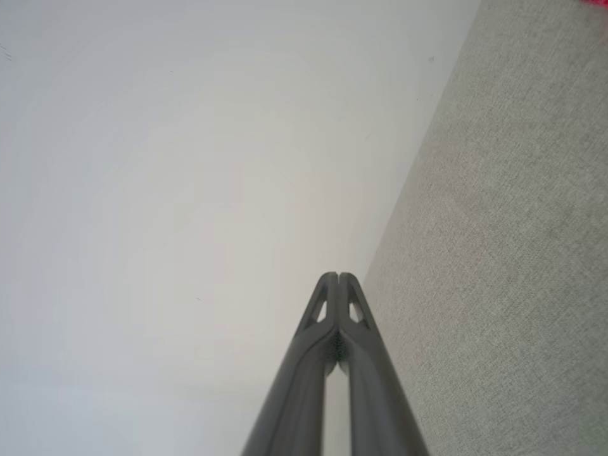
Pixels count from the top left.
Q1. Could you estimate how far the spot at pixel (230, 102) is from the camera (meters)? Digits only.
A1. 0.528

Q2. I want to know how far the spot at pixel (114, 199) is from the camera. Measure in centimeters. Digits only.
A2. 56.2

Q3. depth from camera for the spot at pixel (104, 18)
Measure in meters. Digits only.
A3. 0.441

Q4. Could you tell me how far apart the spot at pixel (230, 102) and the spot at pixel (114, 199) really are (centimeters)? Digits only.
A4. 25.9

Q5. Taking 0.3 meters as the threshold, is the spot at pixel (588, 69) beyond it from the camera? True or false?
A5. false

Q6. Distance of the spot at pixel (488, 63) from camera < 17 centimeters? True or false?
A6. false

